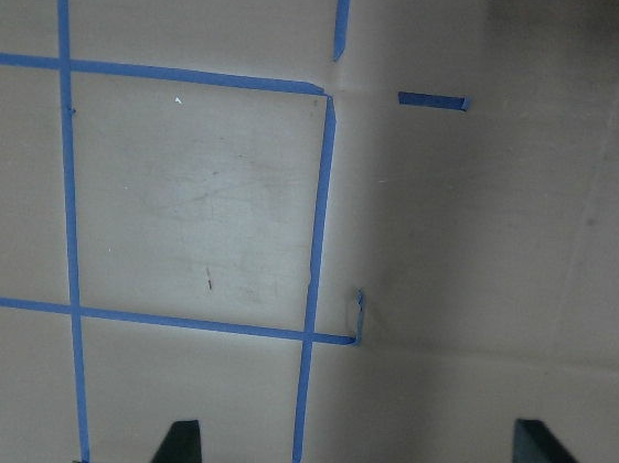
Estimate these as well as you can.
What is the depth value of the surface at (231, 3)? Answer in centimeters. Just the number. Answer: 43.6
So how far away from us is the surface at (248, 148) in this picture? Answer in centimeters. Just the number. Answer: 46.8
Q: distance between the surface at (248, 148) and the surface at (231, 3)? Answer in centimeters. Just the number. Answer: 12.0
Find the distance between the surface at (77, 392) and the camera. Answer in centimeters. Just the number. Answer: 55.5
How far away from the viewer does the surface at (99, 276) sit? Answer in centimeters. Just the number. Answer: 51.5
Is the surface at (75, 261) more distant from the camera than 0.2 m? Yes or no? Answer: yes
